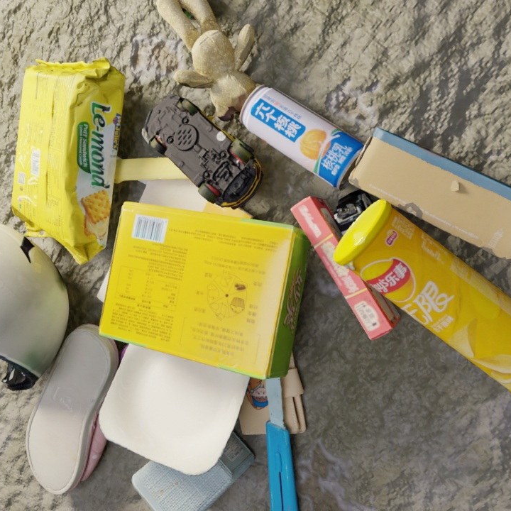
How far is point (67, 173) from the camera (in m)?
0.787
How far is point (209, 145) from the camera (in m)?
0.691
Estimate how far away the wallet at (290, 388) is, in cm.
76.0
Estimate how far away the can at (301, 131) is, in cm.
68.6
